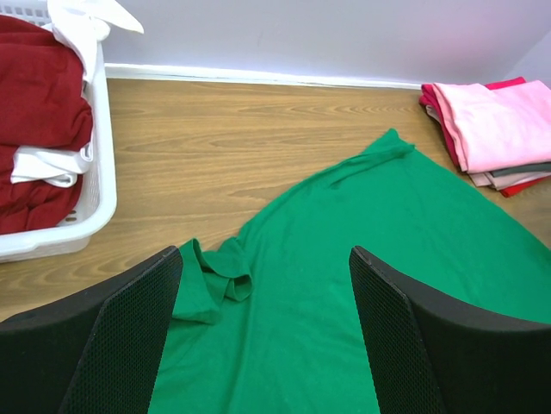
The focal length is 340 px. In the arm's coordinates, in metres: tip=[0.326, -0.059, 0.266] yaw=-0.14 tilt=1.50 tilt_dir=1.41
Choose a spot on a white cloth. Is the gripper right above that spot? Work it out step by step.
White cloth: at (58, 167)
Going straight down, the gripper lands at: (205, 364)
Offset right in the picture: about -0.183 m
Offset up in the picture: about 0.174 m
Picture right, in the arm's axes = (cos(yaw), sin(yaw)) = (cos(-0.14), sin(-0.14)) = (0.990, -0.140)
Picture up, in the arm's axes = (-sin(yaw), cos(yaw)) = (0.140, 0.990)
Move = offset right * picture right + offset up * picture up = -0.183 * (0.990, -0.140) + 0.174 * (0.140, 0.990) = (-0.157, 0.198) m
Target = tip + move = (0.326, -0.059) + (-0.157, 0.198) = (0.169, 0.139) m
Distance to move = sqrt((-0.157)^2 + 0.198^2) = 0.253 m
Lined up (within 0.02 m)? 0.253 >= 0.02, so no
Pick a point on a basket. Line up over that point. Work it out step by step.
Basket: at (96, 204)
Going straight down, the gripper lands at: (205, 364)
Offset right in the picture: about -0.123 m
Offset up in the picture: about 0.115 m
Picture right, in the arm's axes = (cos(yaw), sin(yaw)) = (cos(-0.14), sin(-0.14)) = (0.990, -0.140)
Picture up, in the arm's axes = (-sin(yaw), cos(yaw)) = (0.140, 0.990)
Move = offset right * picture right + offset up * picture up = -0.123 * (0.990, -0.140) + 0.115 * (0.140, 0.990) = (-0.106, 0.131) m
Target = tip + move = (0.326, -0.059) + (-0.106, 0.131) = (0.220, 0.072) m
Distance to move = sqrt((-0.106)^2 + 0.131^2) = 0.169 m
Already lined up (within 0.02 m)? 0.169 >= 0.02, so no
